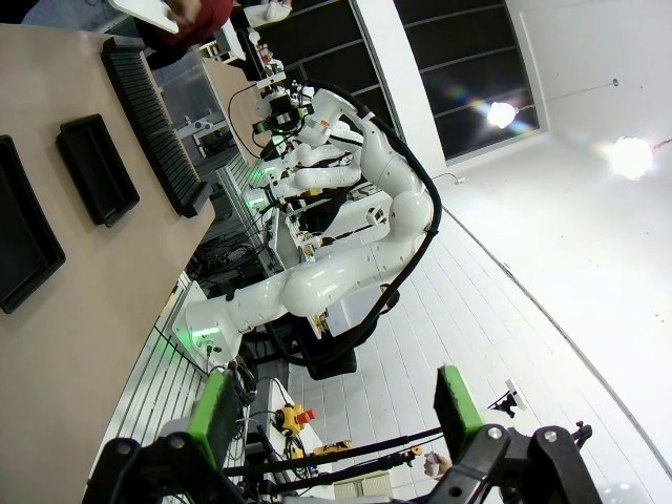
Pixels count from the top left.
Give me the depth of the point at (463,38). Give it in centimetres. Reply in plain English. From the viewpoint of this photo, the point at (463,38) is 421.2 centimetres away.
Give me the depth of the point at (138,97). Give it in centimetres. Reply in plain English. From the viewpoint of this photo, the point at (138,97) is 75.8 centimetres away.
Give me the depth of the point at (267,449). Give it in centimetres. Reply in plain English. From the viewpoint of this photo, the point at (267,449) is 99.1 centimetres away.
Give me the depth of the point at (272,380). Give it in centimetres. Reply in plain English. From the viewpoint of this photo, the point at (272,380) is 132.7 centimetres away.
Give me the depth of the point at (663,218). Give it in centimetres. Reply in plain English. From the viewpoint of this photo, the point at (663,218) is 237.5 centimetres away.
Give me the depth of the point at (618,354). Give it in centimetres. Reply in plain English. From the viewpoint of this photo, the point at (618,354) is 183.5 centimetres away.
